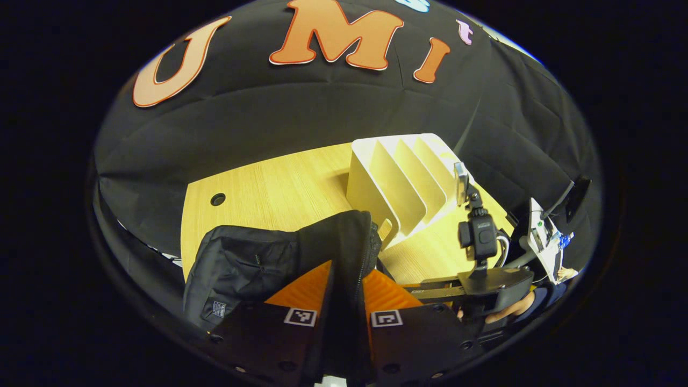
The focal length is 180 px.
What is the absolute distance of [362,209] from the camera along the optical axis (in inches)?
17.07

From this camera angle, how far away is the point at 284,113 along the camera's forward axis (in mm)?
460

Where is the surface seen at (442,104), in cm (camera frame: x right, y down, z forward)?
(46.4, -49.3, 59.6)

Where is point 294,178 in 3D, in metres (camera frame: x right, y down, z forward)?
(-0.162, -0.068, 0.554)

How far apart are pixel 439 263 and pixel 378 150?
39.4cm

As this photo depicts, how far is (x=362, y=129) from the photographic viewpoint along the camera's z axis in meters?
0.68

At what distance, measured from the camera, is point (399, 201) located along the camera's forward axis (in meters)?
0.43

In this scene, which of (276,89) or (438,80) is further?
(438,80)

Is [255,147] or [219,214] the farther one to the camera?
[255,147]

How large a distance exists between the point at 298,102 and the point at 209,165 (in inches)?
15.68

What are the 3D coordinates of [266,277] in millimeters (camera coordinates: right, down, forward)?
(-137, 163, 255)

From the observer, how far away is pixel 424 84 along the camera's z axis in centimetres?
50.9

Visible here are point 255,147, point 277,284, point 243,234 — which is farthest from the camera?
point 255,147

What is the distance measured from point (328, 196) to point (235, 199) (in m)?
0.30

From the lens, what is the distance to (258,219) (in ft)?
1.41

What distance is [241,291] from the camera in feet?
0.72

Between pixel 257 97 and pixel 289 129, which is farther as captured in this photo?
pixel 289 129

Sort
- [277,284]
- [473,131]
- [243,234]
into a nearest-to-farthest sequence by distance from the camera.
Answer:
[277,284], [243,234], [473,131]

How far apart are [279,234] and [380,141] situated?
363mm

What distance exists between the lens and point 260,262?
0.27 m

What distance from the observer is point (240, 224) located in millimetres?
408

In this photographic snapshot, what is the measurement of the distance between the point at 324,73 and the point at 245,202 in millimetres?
501

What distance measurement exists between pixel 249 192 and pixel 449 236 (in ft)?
2.15
